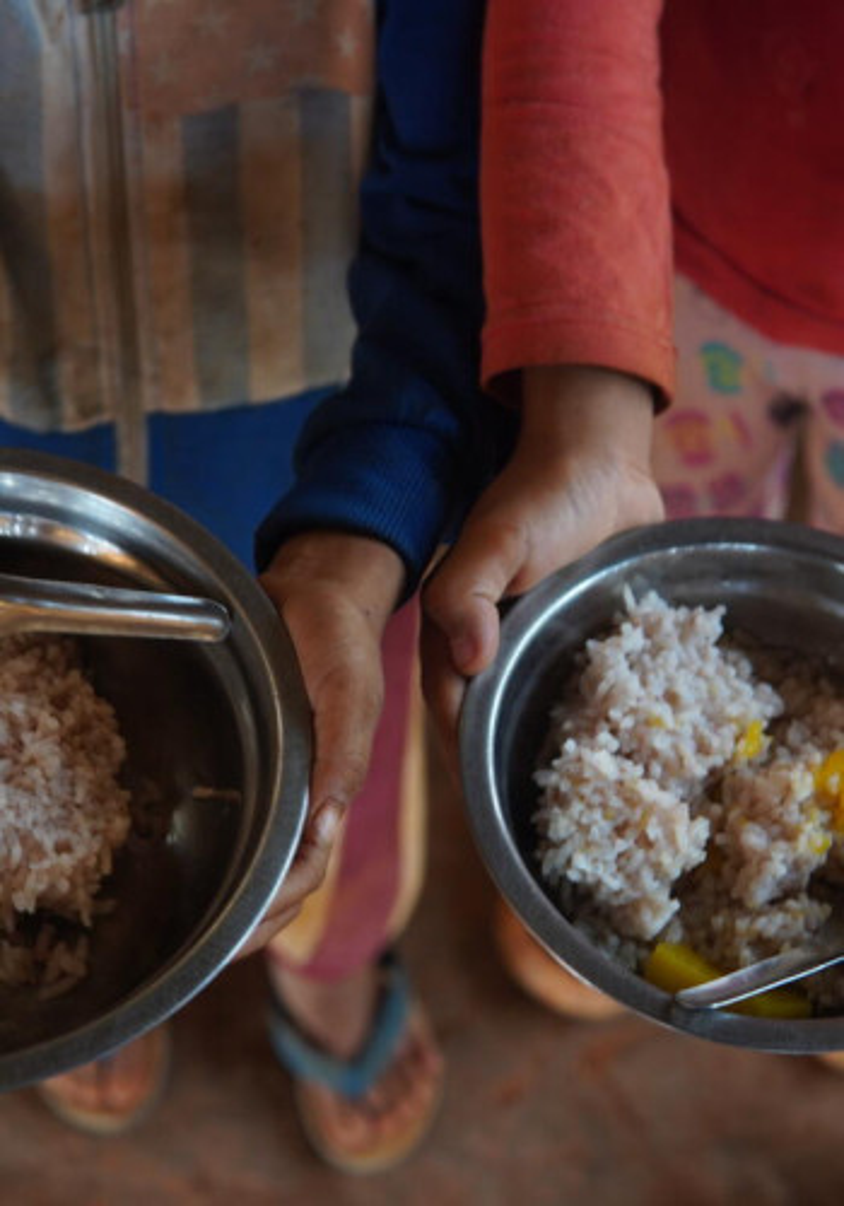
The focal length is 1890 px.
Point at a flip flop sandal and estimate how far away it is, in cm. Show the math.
Location: (355, 1072)
Edge pixels: (348, 1171), (382, 956)
Apparent span = √((382 - 348)² + (1171 - 956)²) = 218 px
Real span ≈ 12.7 cm
Depth = focal length × real span / apparent span = 1890 × 12.7 / 218 = 110.1 cm
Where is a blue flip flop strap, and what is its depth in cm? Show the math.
Location: (370, 1052)
Edge pixels: (288, 1069), (408, 1009)
Apparent span = √((408 - 288)² + (1069 - 1009)²) = 134 px
Real span ≈ 7.9 cm
Depth = focal length × real span / apparent span = 1890 × 7.9 / 134 = 111.4 cm
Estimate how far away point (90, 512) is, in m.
0.748
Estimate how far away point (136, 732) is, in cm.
76.7
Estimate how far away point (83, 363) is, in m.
0.859
